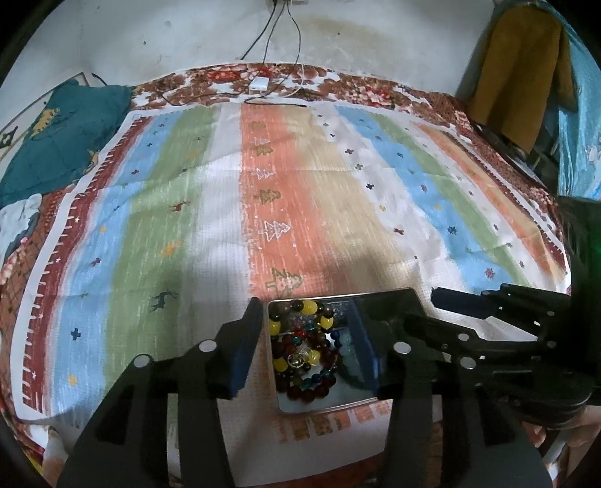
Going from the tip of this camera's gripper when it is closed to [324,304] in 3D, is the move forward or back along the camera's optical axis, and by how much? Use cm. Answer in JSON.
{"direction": "forward", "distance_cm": 5.9}

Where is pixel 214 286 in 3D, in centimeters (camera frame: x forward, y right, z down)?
(24.0, -10.0, 4.2)

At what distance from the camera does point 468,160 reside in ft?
2.144

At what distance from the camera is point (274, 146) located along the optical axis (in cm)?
44.6

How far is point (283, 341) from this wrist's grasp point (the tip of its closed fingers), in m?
0.098

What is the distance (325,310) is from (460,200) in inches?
17.99

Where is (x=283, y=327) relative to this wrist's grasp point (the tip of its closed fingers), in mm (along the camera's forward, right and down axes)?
(70, -19, 38)

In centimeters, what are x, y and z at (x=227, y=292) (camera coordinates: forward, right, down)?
(23.9, -8.4, 4.8)

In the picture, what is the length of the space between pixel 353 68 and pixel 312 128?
2.233 ft

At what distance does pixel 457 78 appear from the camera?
2.869 ft

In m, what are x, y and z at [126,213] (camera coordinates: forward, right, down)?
(0.284, -0.285, -0.055)

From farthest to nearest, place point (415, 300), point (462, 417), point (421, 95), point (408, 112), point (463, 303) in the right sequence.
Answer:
point (421, 95)
point (408, 112)
point (415, 300)
point (463, 303)
point (462, 417)

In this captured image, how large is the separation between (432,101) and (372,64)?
0.365 m

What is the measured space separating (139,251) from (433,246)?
430 millimetres

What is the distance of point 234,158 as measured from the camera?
1.279 ft

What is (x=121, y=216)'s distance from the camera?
10.99 inches

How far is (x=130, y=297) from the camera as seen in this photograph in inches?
8.18

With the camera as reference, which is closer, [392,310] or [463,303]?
[463,303]

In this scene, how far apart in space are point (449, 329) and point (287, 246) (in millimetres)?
217

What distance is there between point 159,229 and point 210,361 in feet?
0.919

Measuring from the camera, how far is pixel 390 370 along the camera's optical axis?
0.224ft

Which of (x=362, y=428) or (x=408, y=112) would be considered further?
(x=408, y=112)

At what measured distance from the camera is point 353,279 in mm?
276

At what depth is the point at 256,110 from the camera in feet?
1.841

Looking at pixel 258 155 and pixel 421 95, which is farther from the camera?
pixel 421 95

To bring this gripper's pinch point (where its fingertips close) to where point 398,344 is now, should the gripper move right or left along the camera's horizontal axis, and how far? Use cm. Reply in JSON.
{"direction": "right", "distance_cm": 3.6}

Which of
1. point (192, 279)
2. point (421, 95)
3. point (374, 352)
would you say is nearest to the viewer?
point (374, 352)
